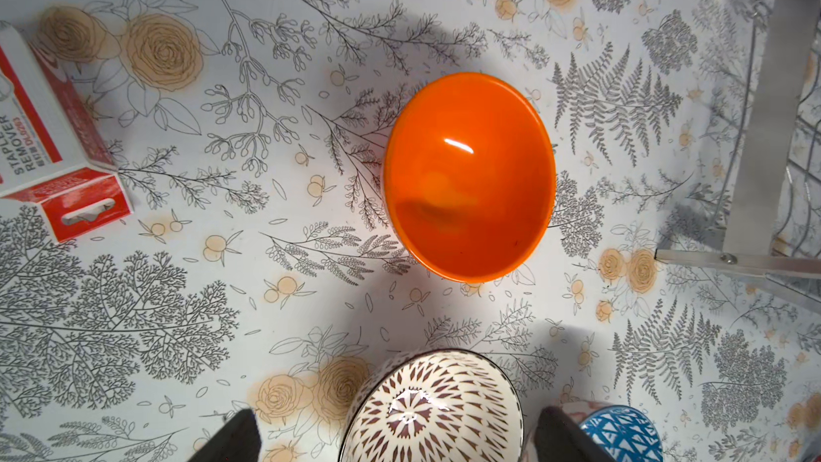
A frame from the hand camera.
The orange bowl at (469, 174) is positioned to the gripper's right.
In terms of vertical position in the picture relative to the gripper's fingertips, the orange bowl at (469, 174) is further up.
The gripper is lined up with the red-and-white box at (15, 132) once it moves 165 mm left and 59 mm up.
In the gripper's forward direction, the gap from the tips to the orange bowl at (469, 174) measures 165 mm.
